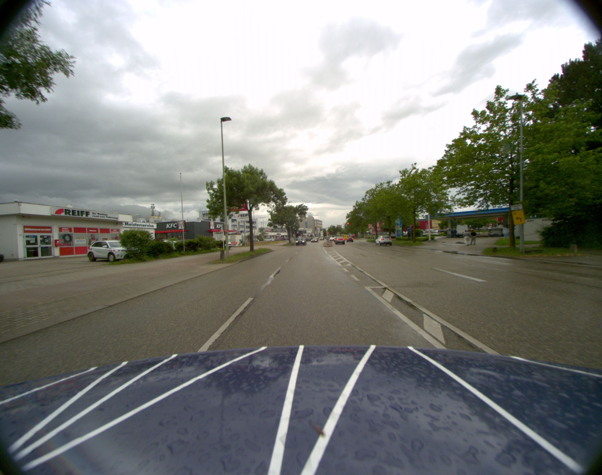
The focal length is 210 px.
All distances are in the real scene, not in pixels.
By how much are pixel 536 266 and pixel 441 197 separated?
2326cm

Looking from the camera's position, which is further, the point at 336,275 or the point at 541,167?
the point at 541,167

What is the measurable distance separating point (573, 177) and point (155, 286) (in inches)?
847

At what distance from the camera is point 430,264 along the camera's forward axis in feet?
39.0

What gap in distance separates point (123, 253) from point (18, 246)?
1048cm

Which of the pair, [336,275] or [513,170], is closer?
[336,275]

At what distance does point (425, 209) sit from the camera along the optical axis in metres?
33.7

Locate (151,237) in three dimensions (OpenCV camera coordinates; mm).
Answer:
(-10899, -173, 15270)

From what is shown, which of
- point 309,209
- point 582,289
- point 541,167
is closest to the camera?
point 582,289

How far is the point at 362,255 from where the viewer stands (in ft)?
61.0

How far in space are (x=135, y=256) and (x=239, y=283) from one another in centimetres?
1196

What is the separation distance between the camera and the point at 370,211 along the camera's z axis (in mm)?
45170

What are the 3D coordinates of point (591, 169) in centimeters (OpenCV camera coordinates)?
(1481, -359, 1083)

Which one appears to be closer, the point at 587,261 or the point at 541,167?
the point at 587,261

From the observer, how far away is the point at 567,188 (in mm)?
12604

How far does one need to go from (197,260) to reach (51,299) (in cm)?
1037

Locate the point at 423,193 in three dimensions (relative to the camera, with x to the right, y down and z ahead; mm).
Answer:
(15602, -5914, 27146)

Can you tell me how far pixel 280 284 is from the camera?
7.73 metres

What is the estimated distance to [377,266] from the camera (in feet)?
37.7

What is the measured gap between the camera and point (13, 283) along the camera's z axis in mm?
8582

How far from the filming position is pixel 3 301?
236 inches

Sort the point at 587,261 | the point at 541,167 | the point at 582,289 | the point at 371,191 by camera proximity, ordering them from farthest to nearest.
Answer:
1. the point at 371,191
2. the point at 541,167
3. the point at 587,261
4. the point at 582,289

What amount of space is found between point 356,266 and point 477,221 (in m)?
77.5
